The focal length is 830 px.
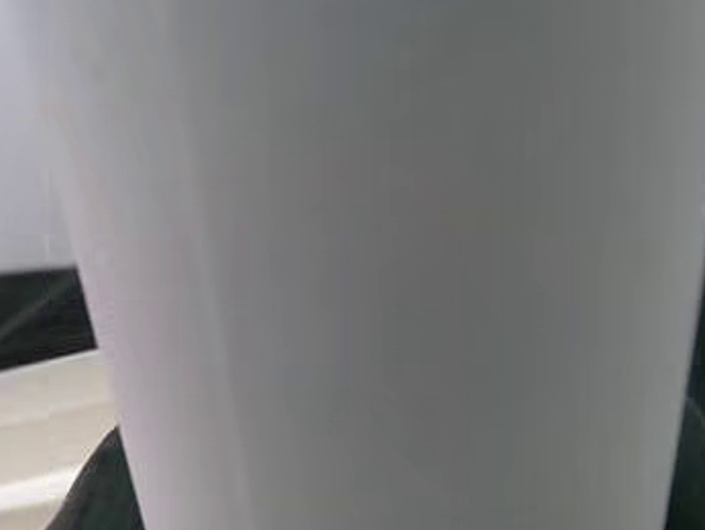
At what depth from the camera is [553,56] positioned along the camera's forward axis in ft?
0.168

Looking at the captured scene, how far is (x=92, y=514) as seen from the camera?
0.063 metres

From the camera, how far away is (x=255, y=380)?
0.188 feet

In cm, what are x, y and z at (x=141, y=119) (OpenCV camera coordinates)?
(-1.4, -0.9, 5.4)

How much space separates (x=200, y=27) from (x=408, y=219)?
17 millimetres

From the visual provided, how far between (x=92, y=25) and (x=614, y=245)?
0.123 feet

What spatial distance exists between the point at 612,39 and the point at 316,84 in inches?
0.71

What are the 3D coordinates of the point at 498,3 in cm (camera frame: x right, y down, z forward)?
(0.8, -1.5, 5.0)

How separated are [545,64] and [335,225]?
0.016m

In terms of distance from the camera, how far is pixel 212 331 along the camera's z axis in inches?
2.27

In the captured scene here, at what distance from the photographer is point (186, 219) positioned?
0.056 m

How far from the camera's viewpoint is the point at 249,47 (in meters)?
0.051

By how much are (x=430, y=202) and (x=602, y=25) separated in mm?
14

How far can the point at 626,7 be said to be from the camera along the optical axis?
0.051 meters

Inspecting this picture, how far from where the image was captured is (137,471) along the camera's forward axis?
0.059m

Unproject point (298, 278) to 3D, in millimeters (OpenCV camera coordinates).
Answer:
(-4, 1, 55)

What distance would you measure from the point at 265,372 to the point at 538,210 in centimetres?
2.1

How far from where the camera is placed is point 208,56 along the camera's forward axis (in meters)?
0.051
